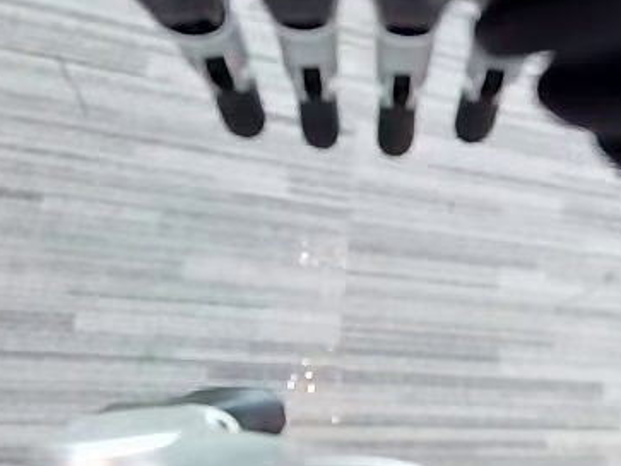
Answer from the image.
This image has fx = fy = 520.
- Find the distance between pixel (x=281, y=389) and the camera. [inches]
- About 24.4 inches from the camera.
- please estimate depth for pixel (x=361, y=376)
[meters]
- Approximately 0.639 meters.
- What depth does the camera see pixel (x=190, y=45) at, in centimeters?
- Depth: 17.5 centimeters.
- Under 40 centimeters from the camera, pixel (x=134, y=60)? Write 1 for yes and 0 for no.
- 0
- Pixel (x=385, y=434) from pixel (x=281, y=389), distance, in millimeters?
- About 144 millimeters apart.
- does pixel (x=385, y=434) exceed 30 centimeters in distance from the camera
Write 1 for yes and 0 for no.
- 1
